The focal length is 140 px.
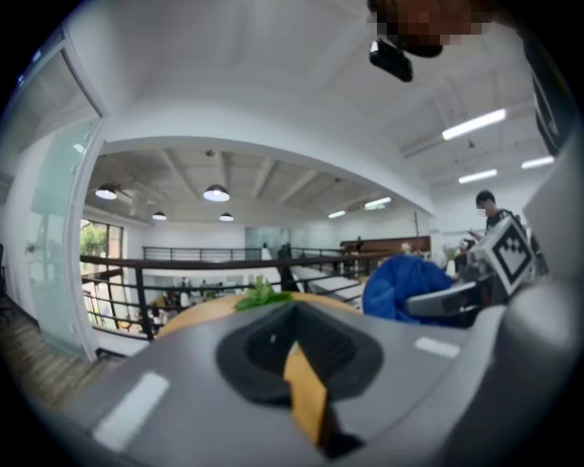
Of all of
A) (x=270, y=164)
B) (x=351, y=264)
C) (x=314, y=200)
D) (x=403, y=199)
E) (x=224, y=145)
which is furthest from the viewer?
(x=314, y=200)

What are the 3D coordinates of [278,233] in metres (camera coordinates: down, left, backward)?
(-0.047, 0.776, -7.442)

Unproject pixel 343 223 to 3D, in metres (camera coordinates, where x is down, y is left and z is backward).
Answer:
(-0.582, -2.939, -7.698)

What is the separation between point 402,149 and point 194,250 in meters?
8.51

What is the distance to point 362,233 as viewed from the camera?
6648 millimetres

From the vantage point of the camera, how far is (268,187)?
5.80 m

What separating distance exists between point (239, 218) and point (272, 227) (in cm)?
174.2

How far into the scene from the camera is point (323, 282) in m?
4.41

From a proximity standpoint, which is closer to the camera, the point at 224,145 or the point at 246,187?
the point at 224,145

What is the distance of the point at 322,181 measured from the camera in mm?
4889

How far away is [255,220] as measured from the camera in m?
6.76

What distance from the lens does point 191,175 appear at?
3.96m

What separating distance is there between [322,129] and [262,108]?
853 mm

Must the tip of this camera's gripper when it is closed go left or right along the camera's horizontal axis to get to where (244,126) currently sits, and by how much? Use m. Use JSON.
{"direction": "left", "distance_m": 0.523}

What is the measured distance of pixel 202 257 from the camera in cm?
560.6

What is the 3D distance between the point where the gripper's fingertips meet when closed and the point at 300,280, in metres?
1.35

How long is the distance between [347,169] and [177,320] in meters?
2.25

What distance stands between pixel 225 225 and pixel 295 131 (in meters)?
5.79

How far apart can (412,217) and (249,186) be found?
7.08 metres

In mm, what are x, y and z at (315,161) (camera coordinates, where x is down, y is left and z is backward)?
(-880, -271, -1551)

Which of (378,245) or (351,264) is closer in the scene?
(351,264)

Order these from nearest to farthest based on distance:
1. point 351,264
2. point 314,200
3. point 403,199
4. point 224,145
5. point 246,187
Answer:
point 224,145
point 403,199
point 351,264
point 246,187
point 314,200

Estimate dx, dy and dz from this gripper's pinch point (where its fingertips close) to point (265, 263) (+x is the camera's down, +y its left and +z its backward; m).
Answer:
(0.216, 0.264, -1.119)

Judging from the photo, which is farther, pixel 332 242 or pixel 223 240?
pixel 332 242

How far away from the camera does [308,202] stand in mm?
7075

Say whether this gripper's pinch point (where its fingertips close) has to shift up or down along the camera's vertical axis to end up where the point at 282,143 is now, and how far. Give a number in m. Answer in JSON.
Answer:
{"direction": "up", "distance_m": 1.044}

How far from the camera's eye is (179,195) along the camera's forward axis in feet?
15.67
